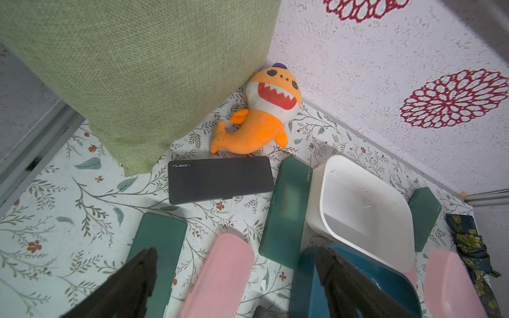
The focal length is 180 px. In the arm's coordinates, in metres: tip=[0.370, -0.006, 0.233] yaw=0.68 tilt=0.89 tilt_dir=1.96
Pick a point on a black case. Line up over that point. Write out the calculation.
Black case: at (220, 178)
Spot straight below the gripper: (196, 240)
Error right in the image ≈ 0.029 m
Error up in the image ≈ 0.095 m
Image right, in the arm's axes = (cos(yaw), sin(yaw)) = (cos(0.68), sin(0.68)) = (0.778, 0.629)
Image up, in the arm's axes = (-sin(yaw), cos(yaw)) = (-0.629, 0.778)
Move = error right × image right + error up × image up = 0.029 × (0.778, 0.629) + 0.095 × (-0.629, 0.778) = (-0.037, 0.092) m
Target = tip + move = (0.370, -0.006) + (-0.037, 0.092) = (0.333, 0.086) m
Distance to move = √((-0.037)² + 0.092²) = 0.099 m
Already lined up (within 0.02 m)? 0.099 ≥ 0.02, so no
